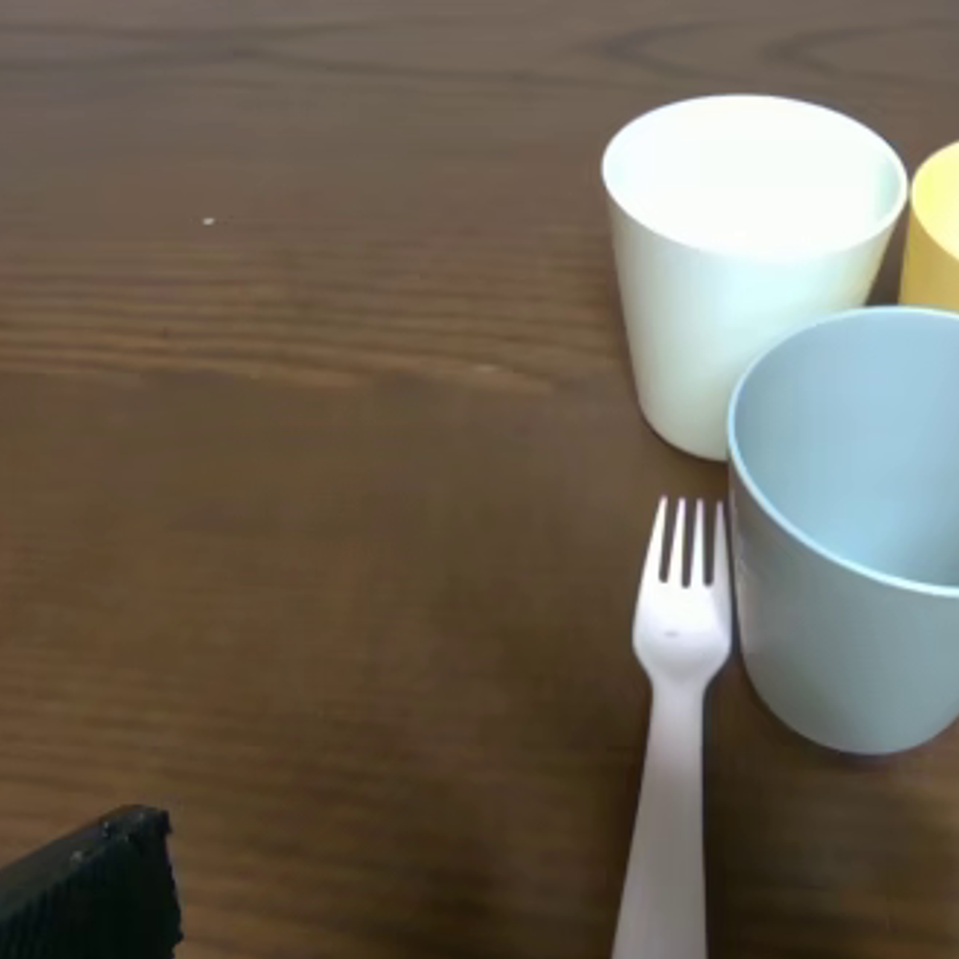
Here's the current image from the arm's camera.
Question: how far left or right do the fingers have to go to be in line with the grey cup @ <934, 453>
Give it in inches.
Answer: I'd say 2.9 inches right.

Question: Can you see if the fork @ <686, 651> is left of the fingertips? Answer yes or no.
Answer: no

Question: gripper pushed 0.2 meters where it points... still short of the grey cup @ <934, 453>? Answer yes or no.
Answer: no

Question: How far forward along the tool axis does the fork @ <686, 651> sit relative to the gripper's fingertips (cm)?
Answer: Approx. 13.3 centimeters.

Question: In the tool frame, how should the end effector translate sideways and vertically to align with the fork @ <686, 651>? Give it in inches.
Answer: Move 0.8 inches right and 2.5 inches down.

